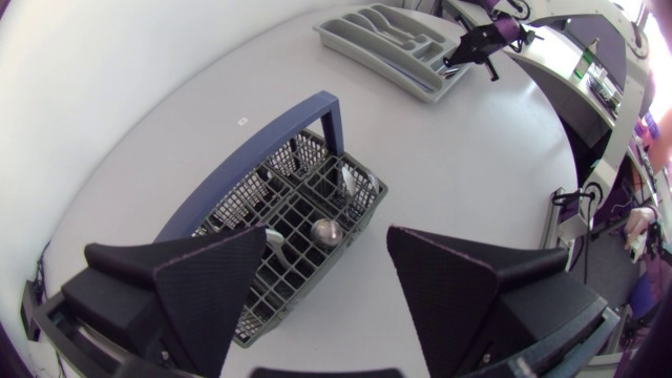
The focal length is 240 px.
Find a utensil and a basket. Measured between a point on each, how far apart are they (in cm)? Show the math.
Utensil: at (326, 230), depth ≈ 19.9 cm
Basket: at (286, 193), depth ≈ 24.1 cm
Offset in the image plane ≈ 4.9 cm
Depth offset = 24.1 − 19.9 = 4.2 cm
Distance = √(offset in the image plane² + depth offset²) = √(4.9² + 4.2²) = 6.5 cm
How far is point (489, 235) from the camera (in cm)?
32.0
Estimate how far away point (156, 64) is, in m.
0.438
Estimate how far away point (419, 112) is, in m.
0.448
